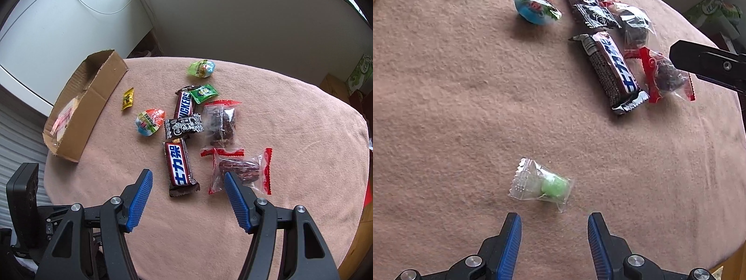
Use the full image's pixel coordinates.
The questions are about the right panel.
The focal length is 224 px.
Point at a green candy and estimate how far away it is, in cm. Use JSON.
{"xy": [543, 186], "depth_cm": 13.8}
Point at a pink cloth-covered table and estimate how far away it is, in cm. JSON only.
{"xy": [414, 123], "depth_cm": 11.2}
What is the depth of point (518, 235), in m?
0.108
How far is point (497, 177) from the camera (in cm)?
12.9
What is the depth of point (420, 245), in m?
0.104
